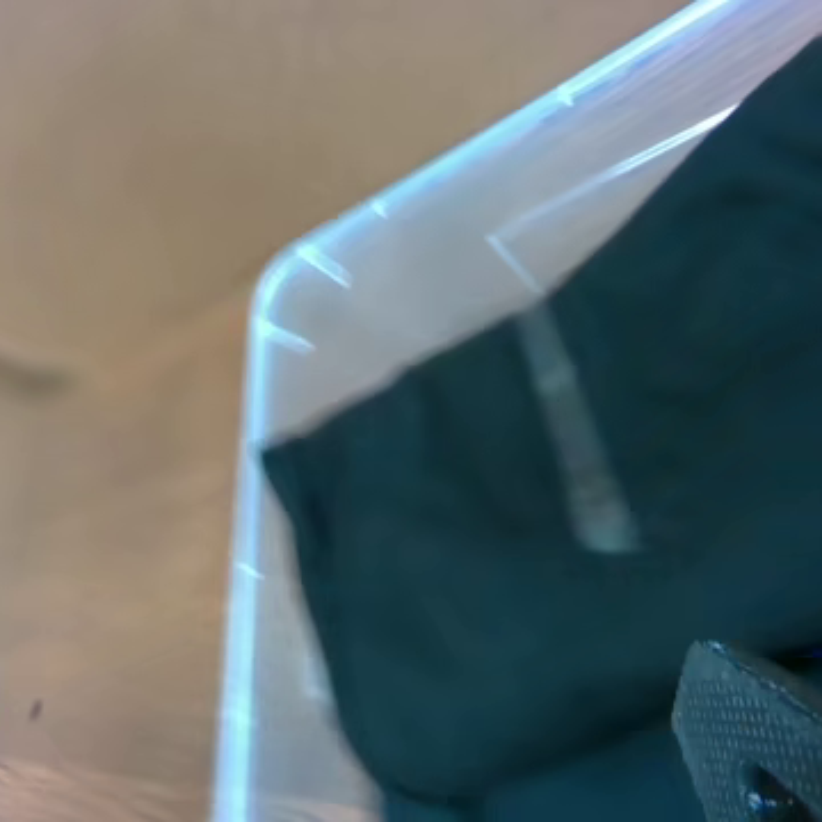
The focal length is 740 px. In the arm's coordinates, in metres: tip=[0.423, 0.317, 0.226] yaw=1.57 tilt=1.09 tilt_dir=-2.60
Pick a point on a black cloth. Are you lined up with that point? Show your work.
Black cloth: pixel (811, 327)
Spot straight below the gripper: (701, 713)
Error right in the image ≈ 0.043 m
Error up in the image ≈ 0.092 m
Image right, in the arm's axes = (cos(yaw), sin(yaw)) = (cos(1.57), sin(1.57)) = (0.001, 1.000)
Image up, in the arm's axes = (-sin(yaw), cos(yaw)) = (-1.000, 0.001)
Move = error right × image right + error up × image up = 0.043 × (0.001, 1.000) + 0.092 × (-1.000, 0.001) = (-0.092, 0.043) m
New position = tip + move = (0.423, 0.317) + (-0.092, 0.043) = (0.331, 0.360) m
Length of the move = √((-0.092)² + 0.043²) = 0.102 m
Lined up (within 0.02 m)? 0.102 ≥ 0.02, so no
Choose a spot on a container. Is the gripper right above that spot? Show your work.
Container: pixel (441, 252)
Spot straight below the gripper: (701, 713)
Error right in the image ≈ -0.073 m
Error up in the image ≈ 0.178 m
Image right, in the arm's axes = (cos(yaw), sin(yaw)) = (cos(1.57), sin(1.57)) = (0.001, 1.000)
Image up, in the arm's axes = (-sin(yaw), cos(yaw)) = (-1.000, 0.001)
Move = error right × image right + error up × image up = -0.073 × (0.001, 1.000) + 0.178 × (-1.000, 0.001) = (-0.178, -0.073) m
New position = tip + move = (0.423, 0.317) + (-0.178, -0.073) = (0.245, 0.244) m
Length of the move = √((-0.178)² + (-0.073)²) = 0.192 m
Lined up (within 0.02 m)? 0.192 ≥ 0.02, so no
